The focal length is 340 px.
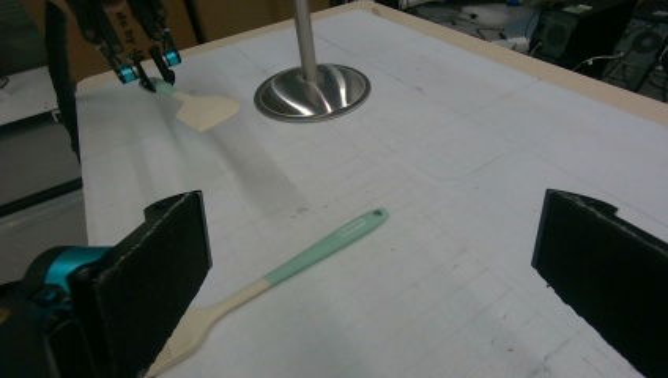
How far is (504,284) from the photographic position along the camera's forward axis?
0.736 feet

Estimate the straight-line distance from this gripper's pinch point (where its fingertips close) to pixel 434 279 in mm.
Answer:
144

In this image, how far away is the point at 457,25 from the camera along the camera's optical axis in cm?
223.0

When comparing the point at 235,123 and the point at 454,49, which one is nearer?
the point at 235,123

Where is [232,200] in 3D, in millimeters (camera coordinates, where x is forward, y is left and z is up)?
(304, 90, -11)

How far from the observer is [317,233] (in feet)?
0.88

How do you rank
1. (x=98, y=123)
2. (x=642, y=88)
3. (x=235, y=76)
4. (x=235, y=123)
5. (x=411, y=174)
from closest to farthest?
(x=411, y=174), (x=235, y=123), (x=98, y=123), (x=235, y=76), (x=642, y=88)

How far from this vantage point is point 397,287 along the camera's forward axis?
22.9cm

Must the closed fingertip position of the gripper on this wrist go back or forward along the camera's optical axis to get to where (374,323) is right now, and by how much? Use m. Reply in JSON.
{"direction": "forward", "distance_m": 0.100}

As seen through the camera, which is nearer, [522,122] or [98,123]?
[522,122]

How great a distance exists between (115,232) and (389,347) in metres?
0.24

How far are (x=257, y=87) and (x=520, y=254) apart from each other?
0.37m

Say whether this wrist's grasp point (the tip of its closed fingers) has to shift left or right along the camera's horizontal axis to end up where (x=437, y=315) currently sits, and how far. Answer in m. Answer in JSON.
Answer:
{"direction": "right", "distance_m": 0.056}

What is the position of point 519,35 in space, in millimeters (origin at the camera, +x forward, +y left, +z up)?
(2033, -1106, 913)

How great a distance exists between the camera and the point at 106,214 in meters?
0.30

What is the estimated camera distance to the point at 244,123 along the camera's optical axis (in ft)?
1.29

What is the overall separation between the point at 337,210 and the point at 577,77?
0.37 meters

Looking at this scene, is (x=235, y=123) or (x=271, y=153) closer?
(x=271, y=153)

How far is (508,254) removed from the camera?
0.789ft

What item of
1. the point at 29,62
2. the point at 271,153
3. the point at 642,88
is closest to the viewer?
the point at 271,153

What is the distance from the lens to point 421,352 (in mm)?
198

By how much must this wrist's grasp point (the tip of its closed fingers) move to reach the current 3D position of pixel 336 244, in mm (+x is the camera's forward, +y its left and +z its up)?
(142, 7, -36)

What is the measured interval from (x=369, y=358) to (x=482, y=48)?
0.48 m

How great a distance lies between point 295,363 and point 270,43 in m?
0.51

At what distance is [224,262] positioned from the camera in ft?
0.84

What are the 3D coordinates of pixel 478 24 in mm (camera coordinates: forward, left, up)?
(2212, -936, 1064)

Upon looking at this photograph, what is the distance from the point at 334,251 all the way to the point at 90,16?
0.30m
